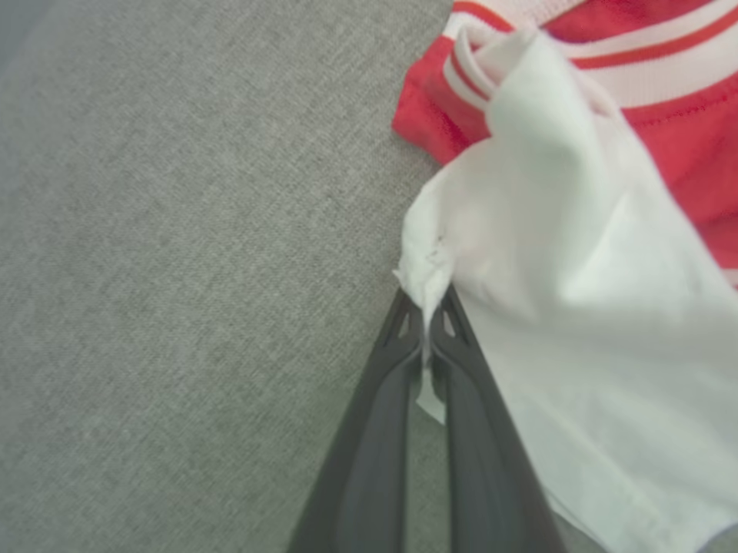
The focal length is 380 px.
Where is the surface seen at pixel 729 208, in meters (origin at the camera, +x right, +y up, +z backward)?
(0.089, 0.017, -0.081)

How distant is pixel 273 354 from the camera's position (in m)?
0.117

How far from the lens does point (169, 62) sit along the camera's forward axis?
0.428 ft

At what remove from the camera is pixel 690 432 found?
3.50 inches

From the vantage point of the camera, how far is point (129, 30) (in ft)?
0.450

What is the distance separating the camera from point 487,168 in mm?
88

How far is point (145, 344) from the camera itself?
12.6 centimetres

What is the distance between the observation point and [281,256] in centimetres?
11.7

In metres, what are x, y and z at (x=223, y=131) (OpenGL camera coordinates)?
(-0.046, 0.047, -0.123)

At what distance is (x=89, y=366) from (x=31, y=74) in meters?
0.116

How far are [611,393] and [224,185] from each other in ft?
0.422

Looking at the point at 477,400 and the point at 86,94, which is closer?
the point at 477,400

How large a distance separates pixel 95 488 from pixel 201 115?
0.414 ft

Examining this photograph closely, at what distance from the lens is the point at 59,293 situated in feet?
0.442

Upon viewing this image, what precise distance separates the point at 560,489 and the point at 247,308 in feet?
0.342

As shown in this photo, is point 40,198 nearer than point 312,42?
No

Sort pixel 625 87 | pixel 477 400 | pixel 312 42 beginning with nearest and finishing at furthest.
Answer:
pixel 477 400 → pixel 625 87 → pixel 312 42

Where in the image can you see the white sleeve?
[613, 346]
